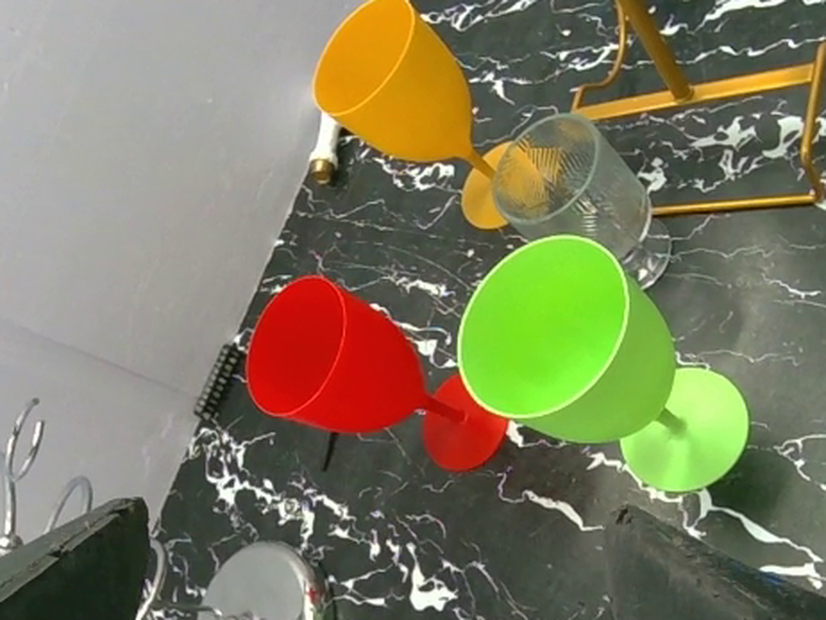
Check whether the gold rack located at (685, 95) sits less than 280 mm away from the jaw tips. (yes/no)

no

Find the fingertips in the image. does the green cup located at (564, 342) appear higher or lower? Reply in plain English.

In the image, the green cup located at (564, 342) appears higher than the fingertips.

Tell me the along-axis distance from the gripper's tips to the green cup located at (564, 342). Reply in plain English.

The approach-axis offset between the TCP and the green cup located at (564, 342) is 193 mm.

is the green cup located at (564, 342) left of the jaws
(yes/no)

no

